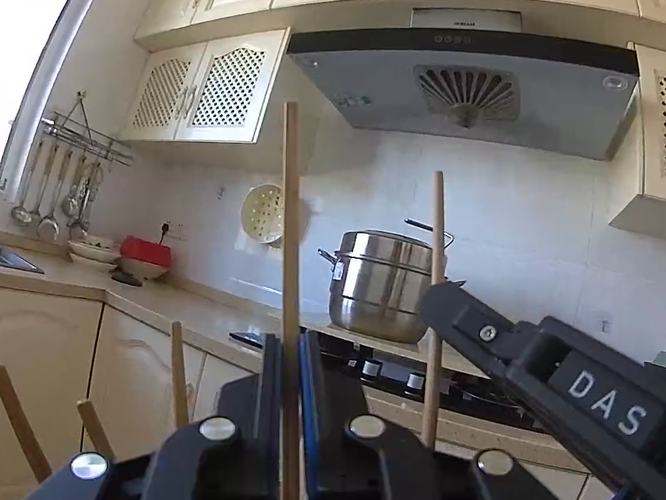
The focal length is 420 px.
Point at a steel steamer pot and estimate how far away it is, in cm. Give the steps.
Pixel: (383, 284)
Edges: (367, 336), (378, 231)
Apparent span = √((378 - 367)² + (336 - 231)²) = 106 px
Real span ≈ 25.3 cm
Depth = focal length × real span / apparent span = 420 × 25.3 / 106 = 100.2 cm
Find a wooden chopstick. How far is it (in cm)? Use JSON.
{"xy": [291, 264], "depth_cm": 15.1}
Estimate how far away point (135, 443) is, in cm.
96.5
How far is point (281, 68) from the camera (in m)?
1.311
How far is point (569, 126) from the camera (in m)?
0.932
